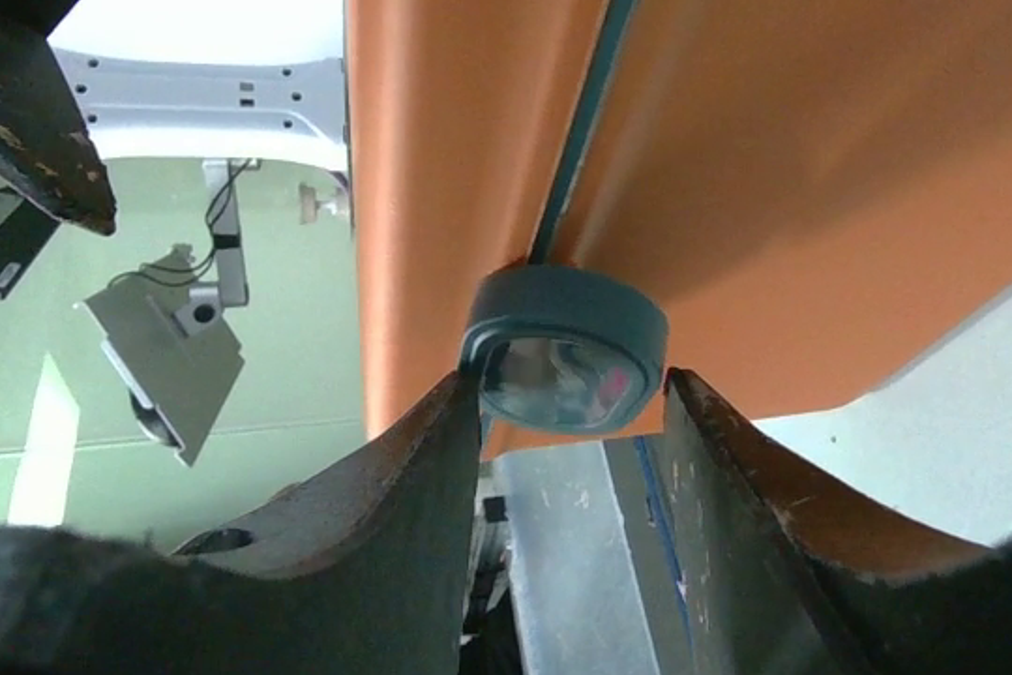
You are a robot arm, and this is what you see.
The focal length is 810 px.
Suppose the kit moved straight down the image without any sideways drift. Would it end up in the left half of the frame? no
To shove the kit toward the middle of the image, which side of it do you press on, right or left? right
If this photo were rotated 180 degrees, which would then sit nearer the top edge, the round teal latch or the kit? the round teal latch
